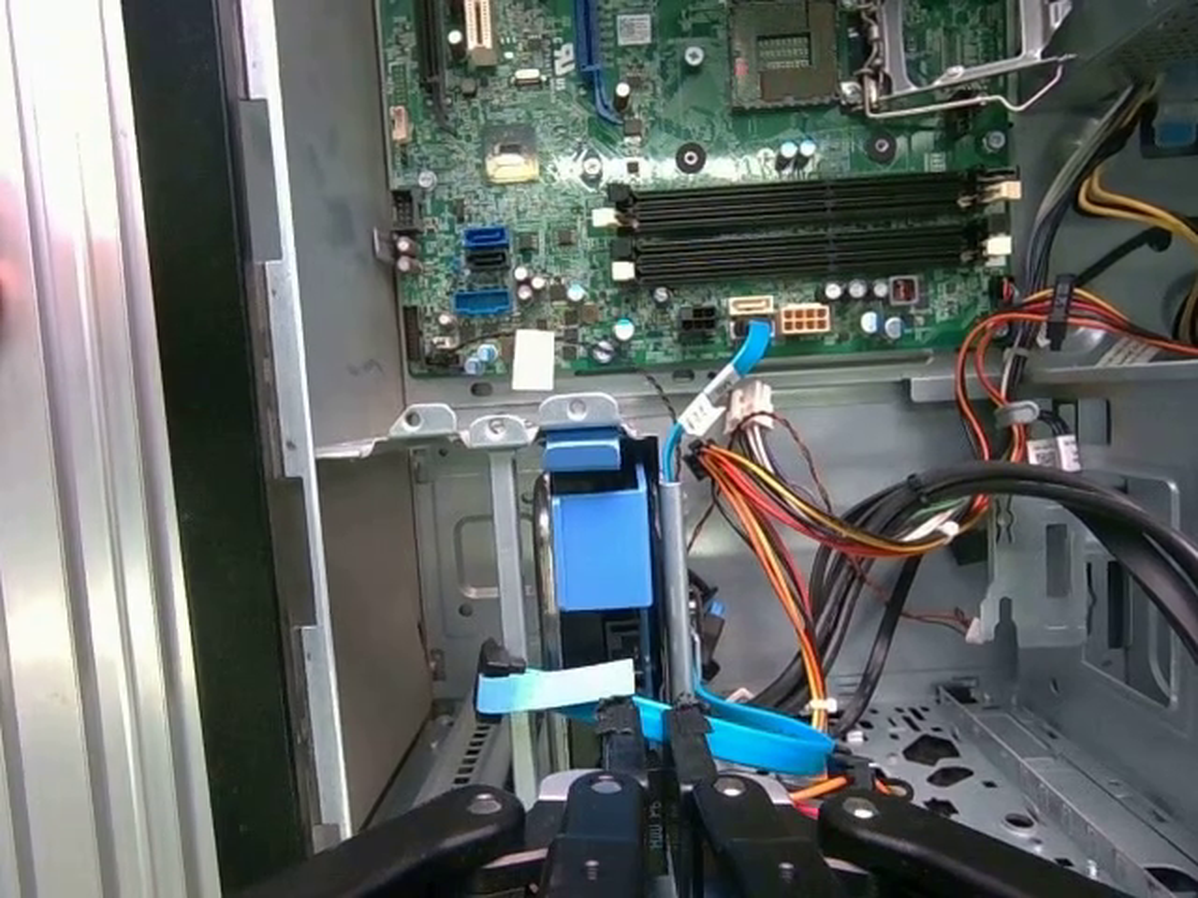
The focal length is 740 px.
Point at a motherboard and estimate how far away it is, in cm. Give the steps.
Location: (633, 178)
Edges: (392, 188), (1015, 188)
Apparent size = 1015 - 392 = 623 px
Actual size ~ 24.3 cm
Depth = focal length * actual size / apparent size = 740 * 24.3 / 623 = 28.9 cm
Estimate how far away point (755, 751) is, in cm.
16.5
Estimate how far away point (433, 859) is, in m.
0.097
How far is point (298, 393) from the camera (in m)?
0.156
